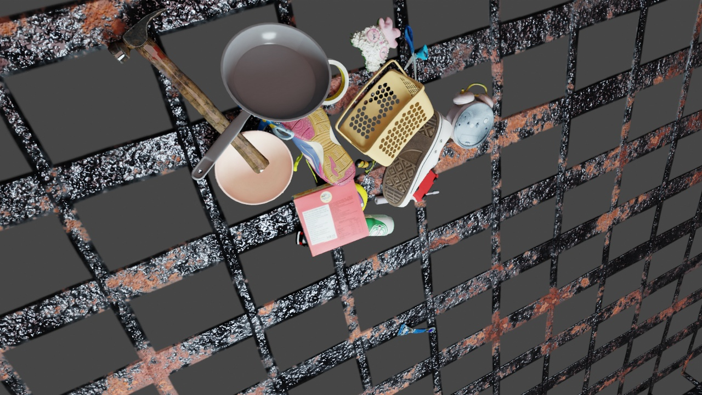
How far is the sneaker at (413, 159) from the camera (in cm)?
121.0
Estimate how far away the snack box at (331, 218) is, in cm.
114.3
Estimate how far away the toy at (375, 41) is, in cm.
104.5
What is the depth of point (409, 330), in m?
1.53
